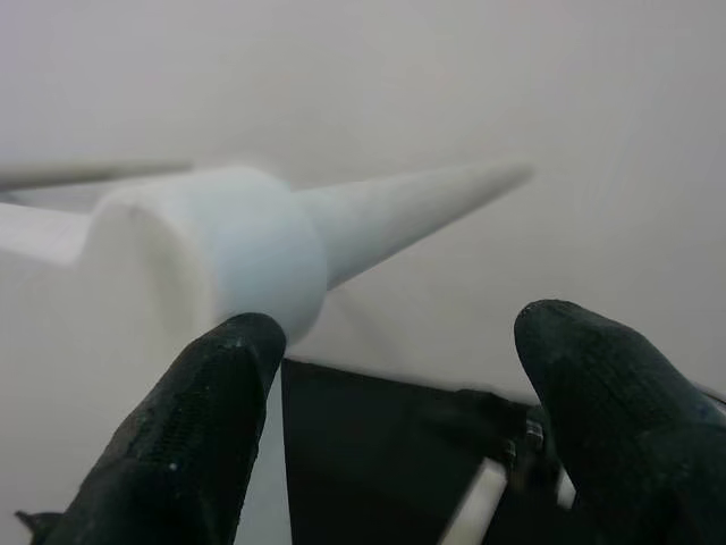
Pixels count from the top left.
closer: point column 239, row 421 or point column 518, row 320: point column 239, row 421
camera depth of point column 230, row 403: 2.8 inches
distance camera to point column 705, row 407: 2.4 inches
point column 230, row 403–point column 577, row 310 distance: 2.5 inches
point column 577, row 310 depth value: 3.4 inches
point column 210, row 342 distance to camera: 3.1 inches
